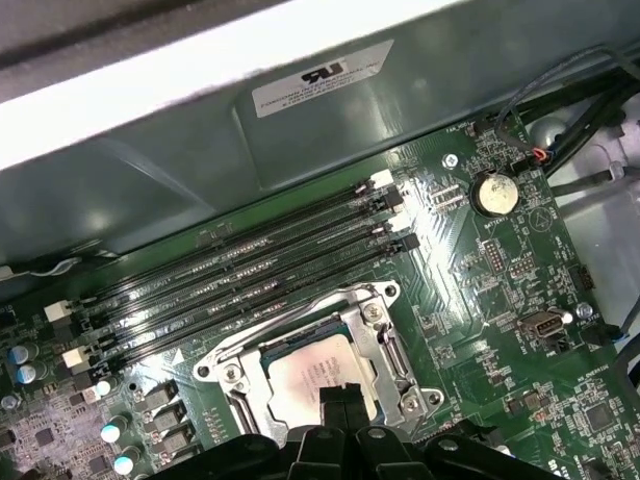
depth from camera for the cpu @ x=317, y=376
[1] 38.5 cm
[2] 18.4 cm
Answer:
[2]
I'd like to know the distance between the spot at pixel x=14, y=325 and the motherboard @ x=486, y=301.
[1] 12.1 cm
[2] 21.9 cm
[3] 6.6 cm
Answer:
[2]
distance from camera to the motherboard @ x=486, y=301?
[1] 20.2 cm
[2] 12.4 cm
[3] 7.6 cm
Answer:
[1]
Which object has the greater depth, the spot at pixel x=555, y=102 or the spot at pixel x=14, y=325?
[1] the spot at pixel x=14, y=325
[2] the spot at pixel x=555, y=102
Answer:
[2]
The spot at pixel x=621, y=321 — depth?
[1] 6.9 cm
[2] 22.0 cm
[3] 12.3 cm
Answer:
[2]
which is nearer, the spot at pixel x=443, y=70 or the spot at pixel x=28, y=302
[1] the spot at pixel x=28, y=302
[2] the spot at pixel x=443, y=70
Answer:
[2]
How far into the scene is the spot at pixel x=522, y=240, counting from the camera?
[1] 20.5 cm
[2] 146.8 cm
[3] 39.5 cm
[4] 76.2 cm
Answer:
[1]
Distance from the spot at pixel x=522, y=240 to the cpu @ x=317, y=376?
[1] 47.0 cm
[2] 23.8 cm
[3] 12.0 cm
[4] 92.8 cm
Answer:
[3]
